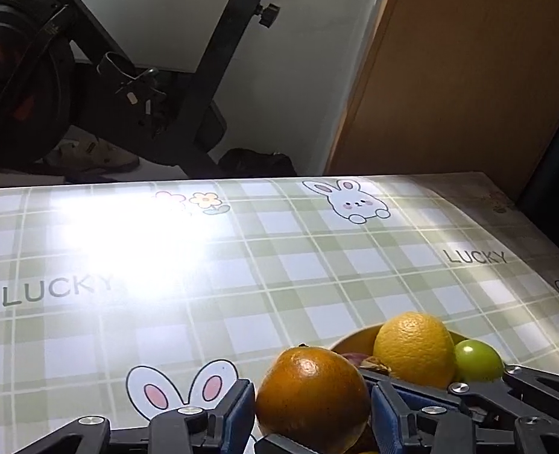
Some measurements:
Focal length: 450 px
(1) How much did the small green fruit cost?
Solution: The photo can't show what the green fruit cost.
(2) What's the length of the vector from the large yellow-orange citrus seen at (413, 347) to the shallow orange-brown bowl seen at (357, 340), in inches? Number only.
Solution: 1.7
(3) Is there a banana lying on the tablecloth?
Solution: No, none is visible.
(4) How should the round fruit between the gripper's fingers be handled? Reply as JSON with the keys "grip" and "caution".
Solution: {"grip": "gentle but steady, from both sides", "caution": "avoid squeezing hard, as the fruit could bruise or roll away"}
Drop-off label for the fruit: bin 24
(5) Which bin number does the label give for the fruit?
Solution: Bin 24
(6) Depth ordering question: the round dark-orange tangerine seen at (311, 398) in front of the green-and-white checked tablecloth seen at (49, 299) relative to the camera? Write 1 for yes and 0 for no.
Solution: 1
